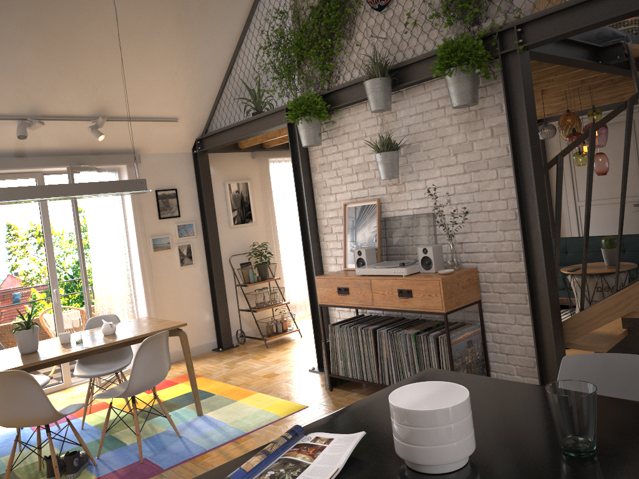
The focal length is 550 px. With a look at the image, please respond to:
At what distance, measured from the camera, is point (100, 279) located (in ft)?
18.5

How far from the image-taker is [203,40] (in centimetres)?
550

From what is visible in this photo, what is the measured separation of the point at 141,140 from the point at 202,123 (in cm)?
71

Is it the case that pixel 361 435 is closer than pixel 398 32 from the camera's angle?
Yes

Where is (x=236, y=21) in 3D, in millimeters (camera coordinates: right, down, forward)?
(-829, -1951, 5543)

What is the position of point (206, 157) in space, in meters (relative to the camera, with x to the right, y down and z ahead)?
(-1.33, -0.69, 6.53)

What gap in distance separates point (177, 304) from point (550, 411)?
5.41 m

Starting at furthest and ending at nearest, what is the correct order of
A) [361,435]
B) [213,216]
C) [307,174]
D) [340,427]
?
[213,216] → [307,174] → [340,427] → [361,435]

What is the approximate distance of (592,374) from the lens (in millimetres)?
2003

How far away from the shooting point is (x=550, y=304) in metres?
3.47

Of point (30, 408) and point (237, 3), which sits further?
point (237, 3)

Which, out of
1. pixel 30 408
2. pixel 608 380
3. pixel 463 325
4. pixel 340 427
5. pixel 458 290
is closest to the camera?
pixel 340 427

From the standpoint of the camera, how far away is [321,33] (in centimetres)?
487

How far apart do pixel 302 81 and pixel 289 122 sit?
395 millimetres

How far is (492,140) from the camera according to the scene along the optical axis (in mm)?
3751

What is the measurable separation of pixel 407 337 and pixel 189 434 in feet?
5.63

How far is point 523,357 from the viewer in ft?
12.3

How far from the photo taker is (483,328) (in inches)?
154

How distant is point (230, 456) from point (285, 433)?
2.43 meters

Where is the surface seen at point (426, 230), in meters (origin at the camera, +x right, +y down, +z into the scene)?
(0.82, 0.11, 4.21)

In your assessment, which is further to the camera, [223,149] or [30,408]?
[223,149]

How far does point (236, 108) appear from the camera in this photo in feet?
21.2

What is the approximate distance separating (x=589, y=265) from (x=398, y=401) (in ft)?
16.2
